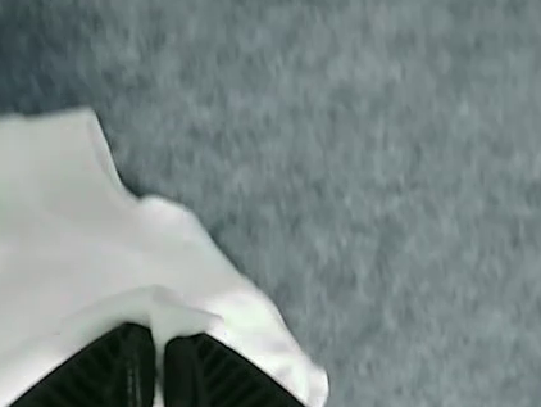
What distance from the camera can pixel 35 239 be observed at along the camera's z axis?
145 mm

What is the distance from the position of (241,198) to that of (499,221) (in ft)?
0.233

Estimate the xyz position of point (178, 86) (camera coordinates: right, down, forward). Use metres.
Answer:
(-0.023, -0.030, 0.148)

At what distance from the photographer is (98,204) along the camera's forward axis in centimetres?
14.6

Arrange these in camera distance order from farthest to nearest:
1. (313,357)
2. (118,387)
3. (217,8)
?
(313,357) → (217,8) → (118,387)

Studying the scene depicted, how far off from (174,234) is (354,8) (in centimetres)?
7.1

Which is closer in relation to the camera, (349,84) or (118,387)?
(118,387)

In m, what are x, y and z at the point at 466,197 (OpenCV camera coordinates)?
(0.053, -0.002, 0.161)

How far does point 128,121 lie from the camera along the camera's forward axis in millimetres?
150

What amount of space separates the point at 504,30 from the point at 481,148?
0.096ft

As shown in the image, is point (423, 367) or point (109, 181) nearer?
point (109, 181)

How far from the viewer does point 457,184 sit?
159mm

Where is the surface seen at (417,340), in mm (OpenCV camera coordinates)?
(44, 41, 174)

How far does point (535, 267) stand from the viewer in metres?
0.168

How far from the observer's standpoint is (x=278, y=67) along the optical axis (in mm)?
148

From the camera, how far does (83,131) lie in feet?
0.487

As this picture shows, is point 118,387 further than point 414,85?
No

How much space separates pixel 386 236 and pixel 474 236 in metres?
0.024

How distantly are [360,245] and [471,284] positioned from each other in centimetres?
3.4

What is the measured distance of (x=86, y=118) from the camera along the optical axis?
0.150 meters

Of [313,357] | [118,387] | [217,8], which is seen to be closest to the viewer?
[118,387]

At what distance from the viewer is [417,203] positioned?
16.1 cm
